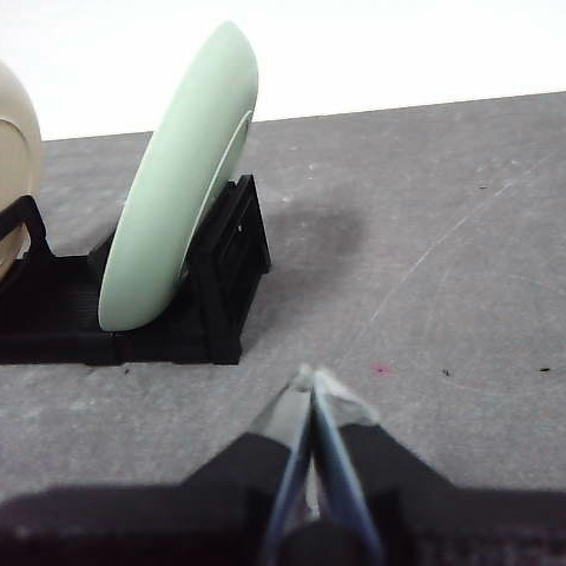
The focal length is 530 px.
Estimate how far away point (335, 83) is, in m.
0.734
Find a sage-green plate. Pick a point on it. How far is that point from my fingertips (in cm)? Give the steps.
Where the fingertips would meet: pixel (313, 383), depth: about 13.4 cm
Sage-green plate: pixel (195, 147), depth: about 24.9 cm
Ahead = object depth - fingertip depth = 24.9 - 13.4 = 11.5 cm
Right of the fingertips: about -5.5 cm
Down from the fingertips: about -8.8 cm
Total distance = sqrt(ahead^2 + right^2 + down^2) = sqrt(11.5^2 + (-5.5)^2 + (-8.8)^2) = 15.5 cm
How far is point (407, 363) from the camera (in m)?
0.312
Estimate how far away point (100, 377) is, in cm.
33.6
